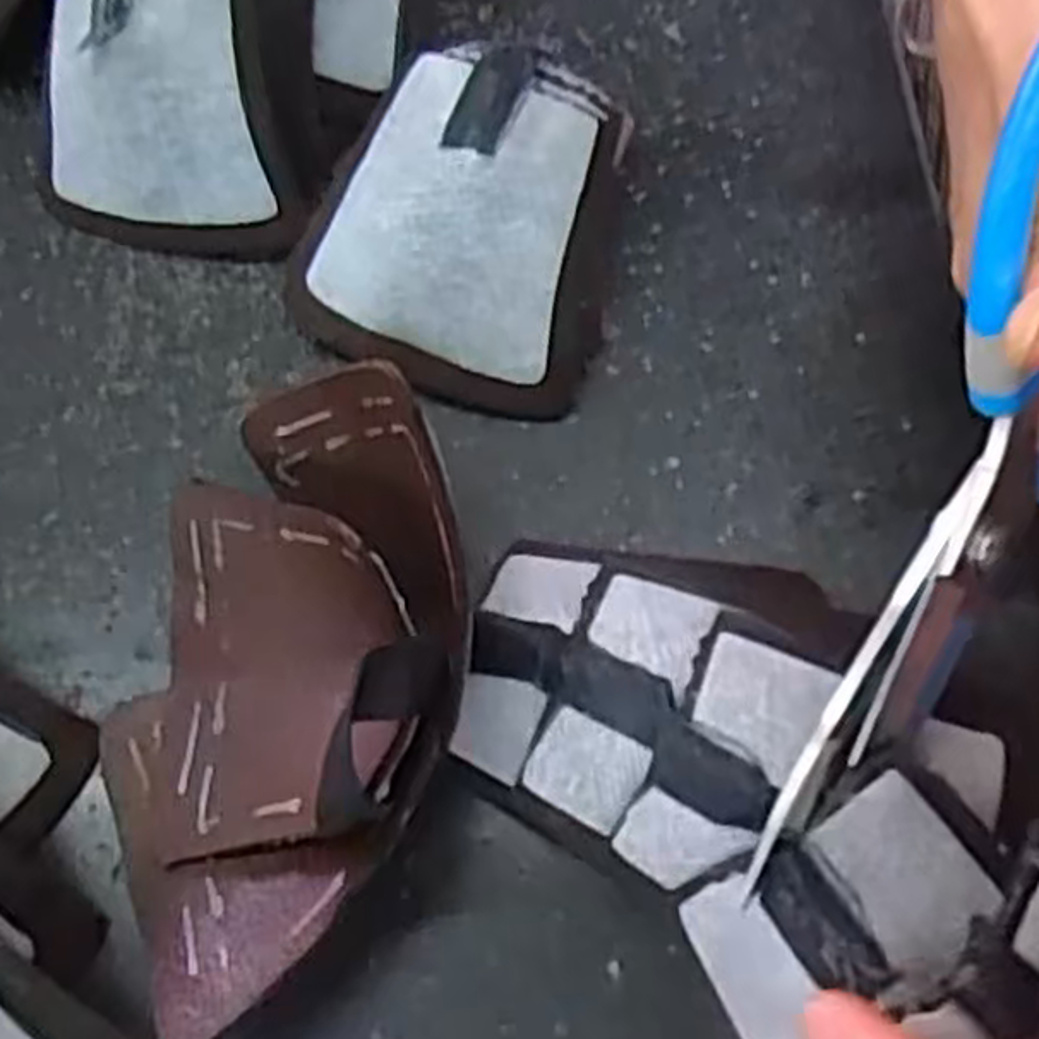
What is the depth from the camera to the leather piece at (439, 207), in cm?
29.8
